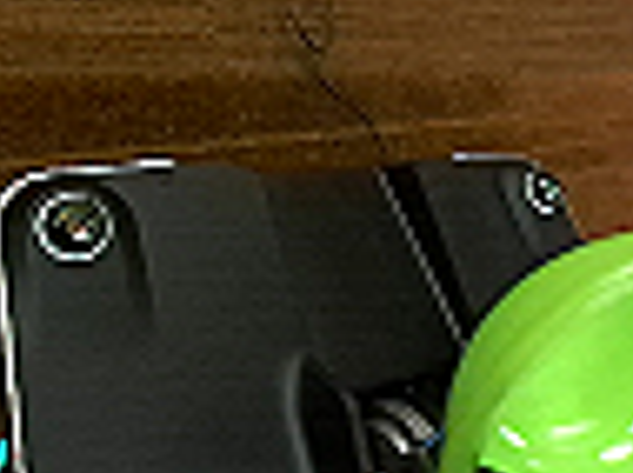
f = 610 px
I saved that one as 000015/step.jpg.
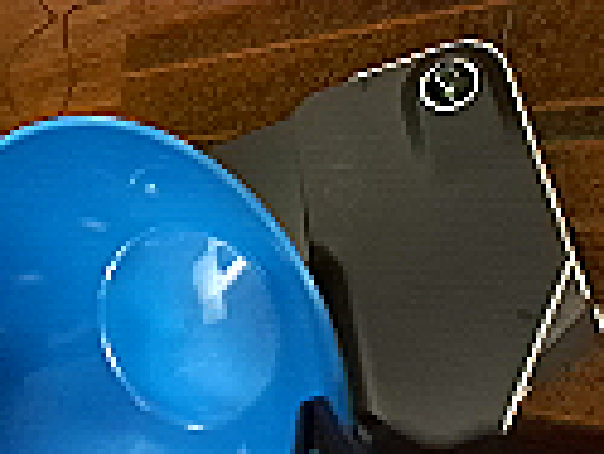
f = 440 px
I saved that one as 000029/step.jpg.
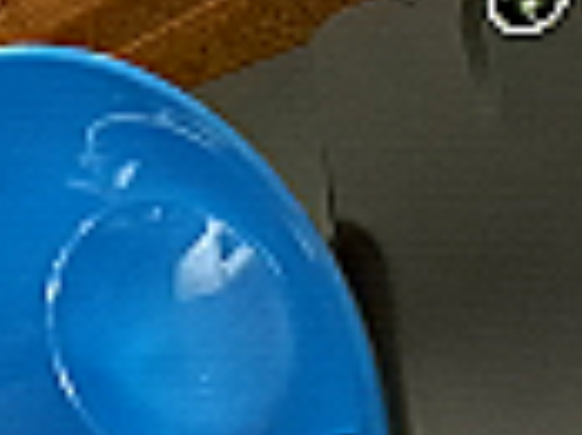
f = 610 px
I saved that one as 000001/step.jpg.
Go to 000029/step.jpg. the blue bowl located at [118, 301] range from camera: 19 cm
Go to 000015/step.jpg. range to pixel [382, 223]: 66 cm
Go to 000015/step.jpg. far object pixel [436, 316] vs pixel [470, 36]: pixel [470, 36]
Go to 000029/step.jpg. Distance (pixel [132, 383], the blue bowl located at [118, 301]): 4 cm
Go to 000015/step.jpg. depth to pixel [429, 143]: 109 cm
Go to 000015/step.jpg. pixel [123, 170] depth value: 52 cm
